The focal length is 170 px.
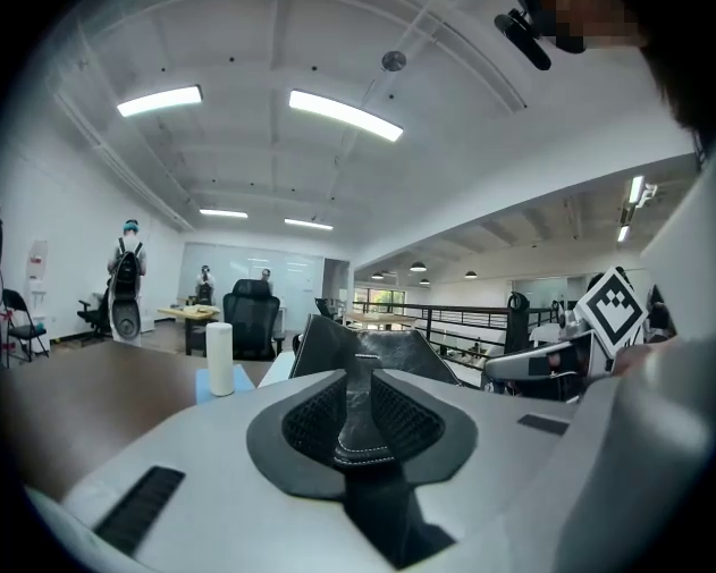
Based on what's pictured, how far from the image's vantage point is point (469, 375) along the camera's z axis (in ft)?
6.251

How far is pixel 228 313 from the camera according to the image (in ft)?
4.296

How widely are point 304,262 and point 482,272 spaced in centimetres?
684.7

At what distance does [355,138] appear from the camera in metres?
2.469

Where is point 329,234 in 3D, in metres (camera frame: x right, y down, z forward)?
(-0.964, -1.777, 5.635)

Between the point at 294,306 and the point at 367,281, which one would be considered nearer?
the point at 294,306

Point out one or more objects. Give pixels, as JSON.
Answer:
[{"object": "stitched leather strip", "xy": [360, 422]}]

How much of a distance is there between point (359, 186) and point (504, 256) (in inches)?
236.56

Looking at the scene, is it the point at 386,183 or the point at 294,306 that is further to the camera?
the point at 294,306

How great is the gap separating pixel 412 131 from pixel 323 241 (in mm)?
4073

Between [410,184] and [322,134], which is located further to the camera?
[410,184]

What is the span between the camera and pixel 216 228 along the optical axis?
4.198 metres

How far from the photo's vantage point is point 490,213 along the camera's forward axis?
180.0cm

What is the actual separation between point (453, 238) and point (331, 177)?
460.7 cm

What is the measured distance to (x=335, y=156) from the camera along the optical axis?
9.804ft

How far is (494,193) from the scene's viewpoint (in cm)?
170.3

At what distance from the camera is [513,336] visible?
3.886 feet

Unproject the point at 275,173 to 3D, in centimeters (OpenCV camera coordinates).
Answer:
(-195.2, -267.8, 337.5)
